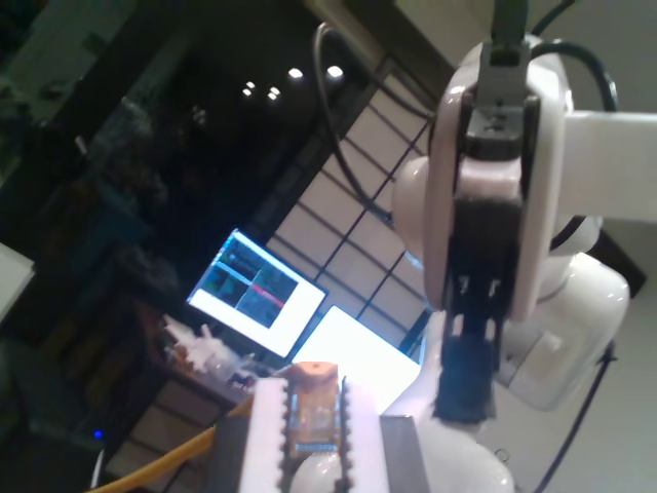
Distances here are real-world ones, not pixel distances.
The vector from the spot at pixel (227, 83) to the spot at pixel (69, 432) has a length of 1474 mm.
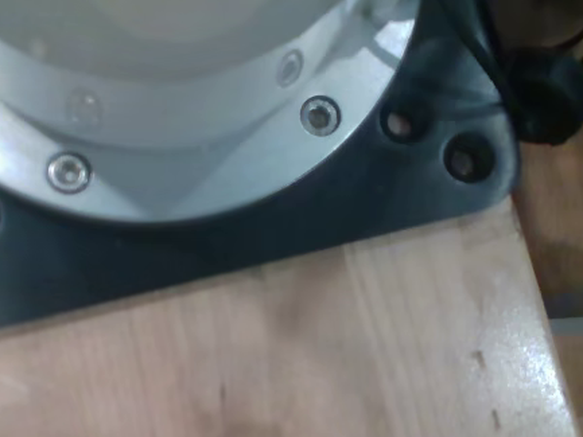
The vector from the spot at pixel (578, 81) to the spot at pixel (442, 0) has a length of 37 mm.
